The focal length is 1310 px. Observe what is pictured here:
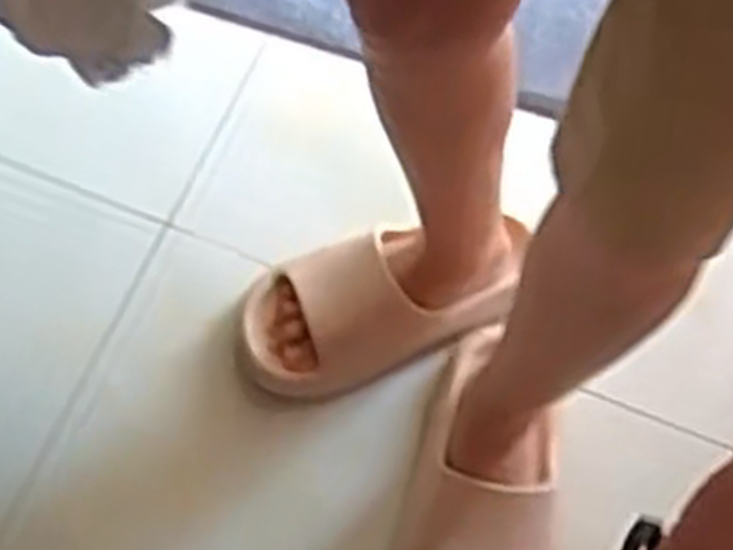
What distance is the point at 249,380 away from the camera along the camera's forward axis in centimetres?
102.8

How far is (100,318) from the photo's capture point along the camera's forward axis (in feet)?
3.321

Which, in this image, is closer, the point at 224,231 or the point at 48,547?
the point at 48,547

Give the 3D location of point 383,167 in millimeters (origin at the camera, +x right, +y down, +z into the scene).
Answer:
(14, -95, 1157)

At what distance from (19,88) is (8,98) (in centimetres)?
1.4

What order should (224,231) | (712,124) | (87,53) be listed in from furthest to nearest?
(224,231)
(712,124)
(87,53)

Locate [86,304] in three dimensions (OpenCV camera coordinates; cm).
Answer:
(-22.0, 2.3, 101.0)

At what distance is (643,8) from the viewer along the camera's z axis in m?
0.557

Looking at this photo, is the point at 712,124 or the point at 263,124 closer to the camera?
the point at 712,124

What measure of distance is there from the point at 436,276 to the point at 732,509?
1.828 feet

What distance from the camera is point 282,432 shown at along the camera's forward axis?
1.014 m

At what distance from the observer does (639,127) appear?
0.568 m

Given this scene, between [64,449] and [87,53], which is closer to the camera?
[87,53]

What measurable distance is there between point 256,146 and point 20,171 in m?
0.210

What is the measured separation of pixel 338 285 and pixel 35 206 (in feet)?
0.804

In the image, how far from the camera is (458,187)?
0.856m

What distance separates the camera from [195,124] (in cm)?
109.0

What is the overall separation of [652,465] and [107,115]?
507mm

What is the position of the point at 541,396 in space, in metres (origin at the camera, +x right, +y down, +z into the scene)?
(0.121, 0.084, 0.925)

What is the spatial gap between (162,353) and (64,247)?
0.113m

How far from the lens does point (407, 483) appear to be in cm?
97.9

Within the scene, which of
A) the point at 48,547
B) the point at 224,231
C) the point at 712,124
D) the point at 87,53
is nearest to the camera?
the point at 87,53

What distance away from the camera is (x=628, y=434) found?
101.5 cm
